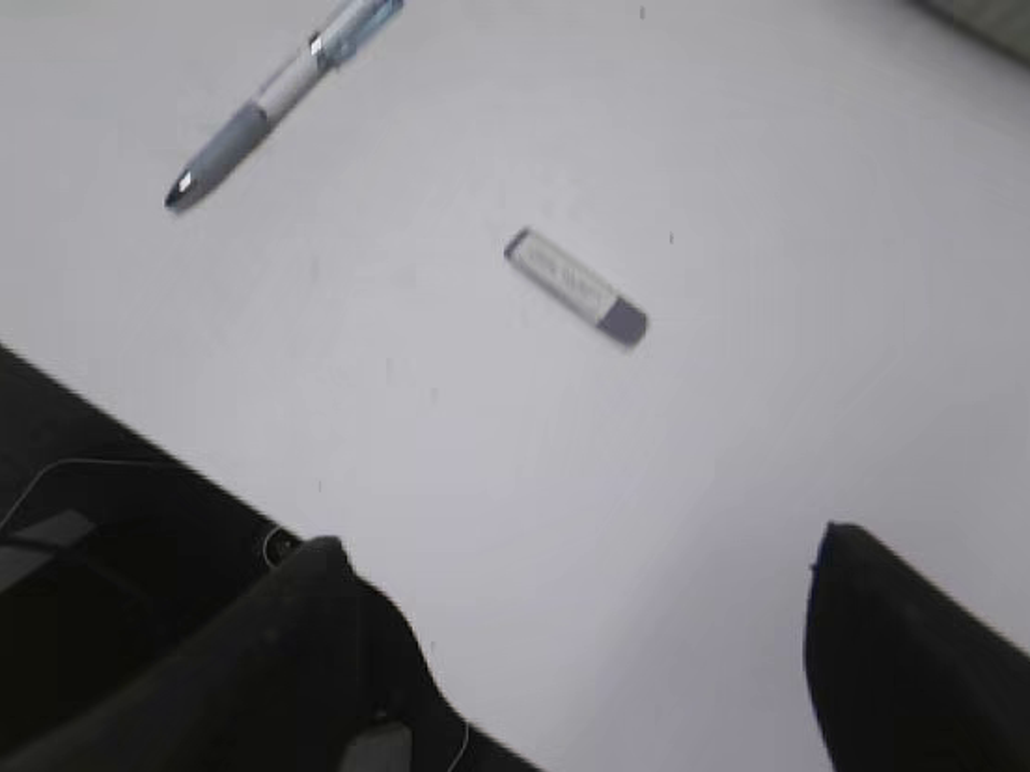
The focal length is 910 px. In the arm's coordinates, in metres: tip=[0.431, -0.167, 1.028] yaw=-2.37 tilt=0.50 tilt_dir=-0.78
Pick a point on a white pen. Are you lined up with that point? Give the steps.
White pen: at (269, 110)
Going straight down, the gripper lands at: (582, 523)
Offset right in the image ≈ -0.121 m
Offset up in the image ≈ 0.160 m
Image right, in the arm's axes = (cos(yaw), sin(yaw)) = (cos(-2.37), sin(-2.37)) = (-0.717, -0.697)
Image up, in the arm's axes = (-sin(yaw), cos(yaw)) = (0.697, -0.717)
Move = offset right · image right + offset up · image up = -0.121 · (-0.717, -0.697) + 0.160 · (0.697, -0.717) = (0.198, -0.030) m
Target = tip + move = (0.431, -0.167) + (0.198, -0.030) = (0.629, -0.197) m
Distance to move = √(0.198² + (-0.030)²) = 0.200 m
Lined up (within 0.02 m)? 0.200 ≥ 0.02, so no
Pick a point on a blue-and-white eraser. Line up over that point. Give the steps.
Blue-and-white eraser: at (534, 256)
Going straight down, the gripper lands at: (582, 523)
Offset right in the image ≈ -0.019 m
Offset up in the image ≈ 0.104 m
Image right, in the arm's axes = (cos(yaw), sin(yaw)) = (cos(-2.37), sin(-2.37)) = (-0.717, -0.697)
Image up, in the arm's axes = (-sin(yaw), cos(yaw)) = (0.697, -0.717)
Move = offset right · image right + offset up · image up = -0.019 · (-0.717, -0.697) + 0.104 · (0.697, -0.717) = (0.086, -0.061) m
Target = tip + move = (0.431, -0.167) + (0.086, -0.061) = (0.517, -0.228) m
Distance to move = √(0.086² + (-0.061)²) = 0.105 m
Lined up before the move (within 0.02 m)? 0.105 ≥ 0.02, so no
